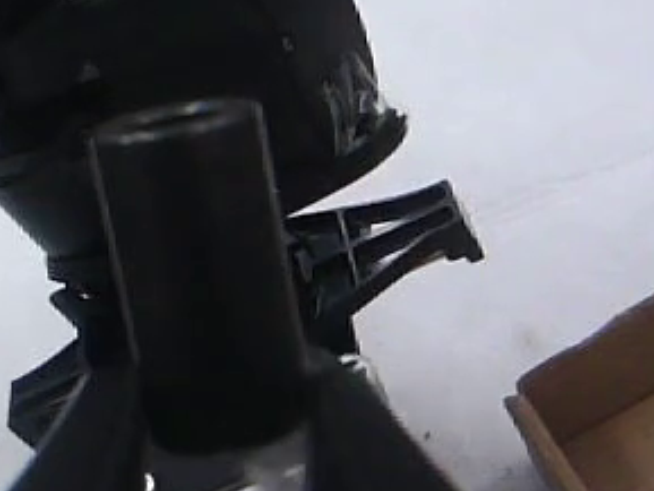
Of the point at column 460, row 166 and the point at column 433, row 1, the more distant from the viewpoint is the point at column 433, row 1.
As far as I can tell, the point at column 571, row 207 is 45.7 centimeters from the camera.
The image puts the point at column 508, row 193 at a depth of 47.0 centimeters.
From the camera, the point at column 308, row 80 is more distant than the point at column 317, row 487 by 14.1 centimeters.
